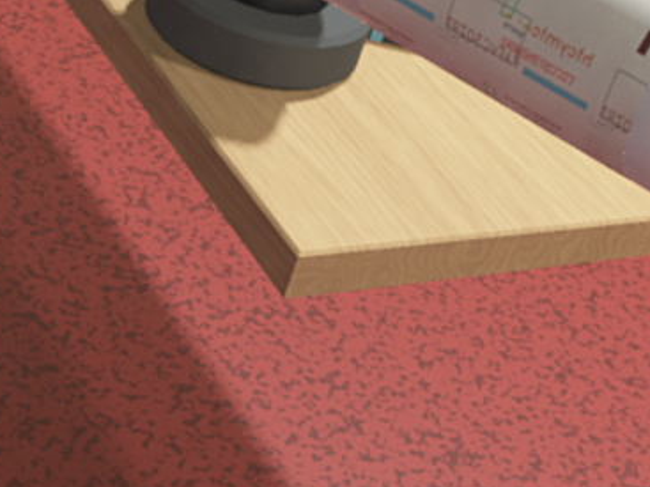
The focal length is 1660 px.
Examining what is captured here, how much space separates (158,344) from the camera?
1.775 meters

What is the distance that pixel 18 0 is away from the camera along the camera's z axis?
229.3 cm

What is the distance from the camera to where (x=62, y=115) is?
208.7 cm

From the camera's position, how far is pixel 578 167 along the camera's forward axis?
95.8 centimetres

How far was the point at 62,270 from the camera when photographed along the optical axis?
1.833 metres

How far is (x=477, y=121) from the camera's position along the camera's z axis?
3.179ft

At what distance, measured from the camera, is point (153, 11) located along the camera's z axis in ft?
3.085

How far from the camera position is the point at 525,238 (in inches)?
34.93
